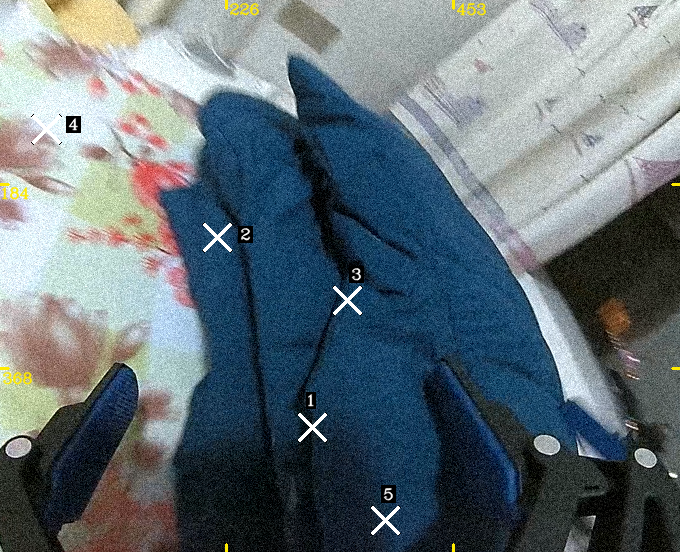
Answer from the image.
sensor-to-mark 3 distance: 0.134 meters
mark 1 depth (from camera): 0.106 meters
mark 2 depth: 0.175 meters
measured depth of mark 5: 0.088 meters
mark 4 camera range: 0.167 meters
